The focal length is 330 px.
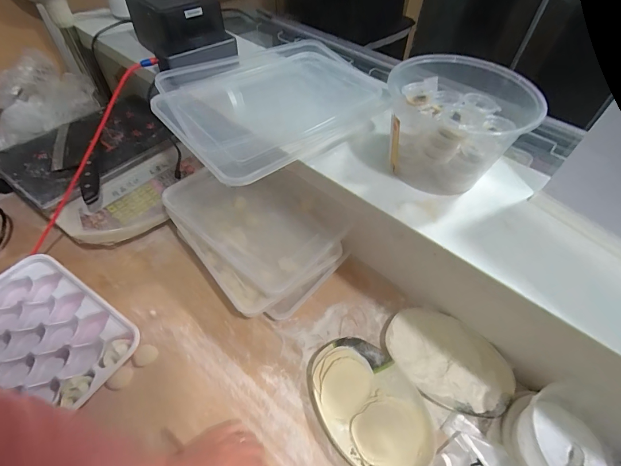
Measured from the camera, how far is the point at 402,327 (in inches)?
22.19

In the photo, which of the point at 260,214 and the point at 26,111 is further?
the point at 26,111

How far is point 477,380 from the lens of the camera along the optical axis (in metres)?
0.517

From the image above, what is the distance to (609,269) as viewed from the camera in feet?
1.172

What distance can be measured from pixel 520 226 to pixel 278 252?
0.338 metres

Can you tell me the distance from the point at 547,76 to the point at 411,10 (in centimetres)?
78.2

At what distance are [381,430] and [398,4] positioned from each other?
4.865 feet

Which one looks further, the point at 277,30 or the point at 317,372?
the point at 277,30

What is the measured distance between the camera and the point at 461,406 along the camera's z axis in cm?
48.7

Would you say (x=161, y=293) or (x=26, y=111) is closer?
(x=161, y=293)

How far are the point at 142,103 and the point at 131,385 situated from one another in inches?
24.40

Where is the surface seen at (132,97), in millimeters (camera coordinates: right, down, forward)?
(-425, -323, 790)

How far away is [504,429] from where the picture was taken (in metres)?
0.483

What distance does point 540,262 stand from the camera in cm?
36.6

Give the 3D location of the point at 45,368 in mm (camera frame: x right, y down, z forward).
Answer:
(-408, 208, 510)

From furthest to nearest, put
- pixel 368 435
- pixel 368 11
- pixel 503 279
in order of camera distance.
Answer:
pixel 368 11, pixel 368 435, pixel 503 279

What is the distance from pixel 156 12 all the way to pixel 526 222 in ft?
2.143

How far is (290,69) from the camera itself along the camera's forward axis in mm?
572

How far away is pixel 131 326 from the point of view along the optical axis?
20.74 inches

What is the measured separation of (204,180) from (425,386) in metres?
0.515

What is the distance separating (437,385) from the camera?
0.509m

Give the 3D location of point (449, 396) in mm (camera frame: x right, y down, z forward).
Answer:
(209, 246, 500)

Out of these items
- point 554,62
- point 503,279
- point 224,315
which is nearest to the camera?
point 503,279
